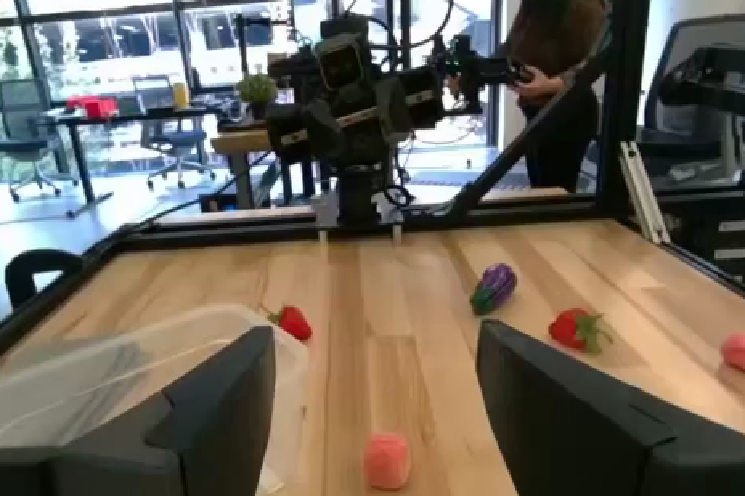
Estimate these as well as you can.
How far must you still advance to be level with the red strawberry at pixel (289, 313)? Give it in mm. Looks like 342 mm.
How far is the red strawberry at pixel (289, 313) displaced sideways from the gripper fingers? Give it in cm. Close to 4.4 cm to the left.
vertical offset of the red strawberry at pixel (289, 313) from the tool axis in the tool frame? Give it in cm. Move the gripper 16.1 cm down.
